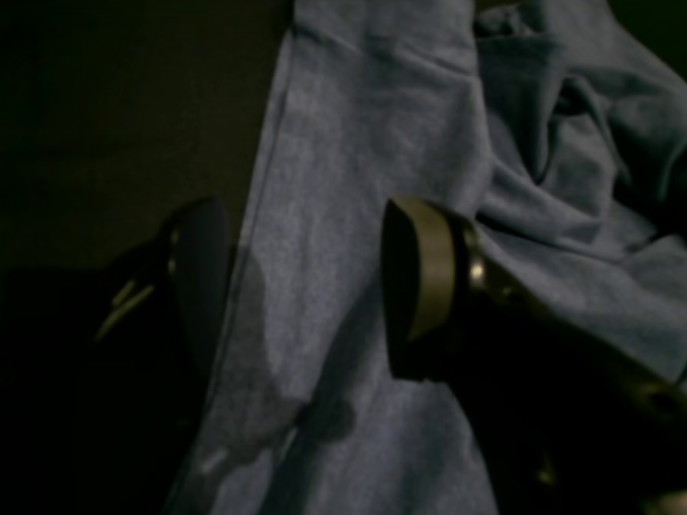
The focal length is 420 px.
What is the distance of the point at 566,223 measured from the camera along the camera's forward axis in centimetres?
25.8

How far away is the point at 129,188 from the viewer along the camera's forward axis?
0.707 ft

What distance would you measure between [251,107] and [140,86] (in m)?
0.07

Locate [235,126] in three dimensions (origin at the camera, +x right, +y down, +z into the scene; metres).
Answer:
(-0.064, -0.077, 0.242)

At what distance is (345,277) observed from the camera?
220 mm

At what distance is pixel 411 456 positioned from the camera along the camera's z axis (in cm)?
20.3

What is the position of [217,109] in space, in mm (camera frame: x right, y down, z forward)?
(-75, -87, 244)

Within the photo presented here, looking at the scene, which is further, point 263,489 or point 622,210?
point 622,210

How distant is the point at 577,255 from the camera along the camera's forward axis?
257mm

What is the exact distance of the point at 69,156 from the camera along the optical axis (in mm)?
213

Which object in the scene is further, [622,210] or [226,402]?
[622,210]

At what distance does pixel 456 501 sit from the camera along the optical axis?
0.648 ft

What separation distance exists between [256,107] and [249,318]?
0.13 metres

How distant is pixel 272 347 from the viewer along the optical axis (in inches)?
7.71

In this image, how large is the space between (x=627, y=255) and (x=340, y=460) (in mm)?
214

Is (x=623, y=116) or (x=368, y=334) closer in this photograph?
(x=368, y=334)
